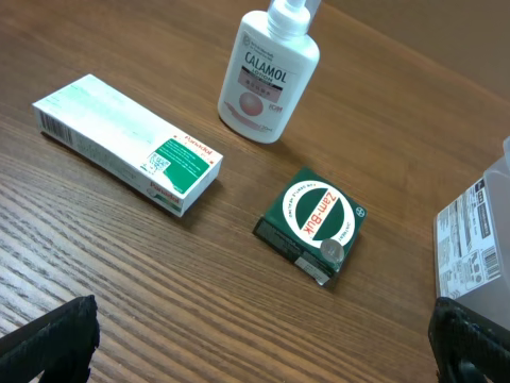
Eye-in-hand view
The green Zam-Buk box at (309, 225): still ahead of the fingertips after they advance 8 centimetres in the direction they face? Yes.
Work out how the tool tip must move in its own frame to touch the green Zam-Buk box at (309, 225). The fingertips will meet the green Zam-Buk box at (309, 225) after a gripper-frame move of 3.0 centimetres right, 5.4 centimetres down and 13.5 centimetres forward.
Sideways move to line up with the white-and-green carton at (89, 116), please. Best guess: 11.9 centimetres left.
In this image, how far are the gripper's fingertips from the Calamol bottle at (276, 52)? Looks like 19.4 centimetres.
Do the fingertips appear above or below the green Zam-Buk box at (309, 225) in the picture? The fingertips appear below the green Zam-Buk box at (309, 225) in the picture.
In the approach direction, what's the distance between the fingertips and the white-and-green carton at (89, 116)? Roughly 15.9 centimetres.
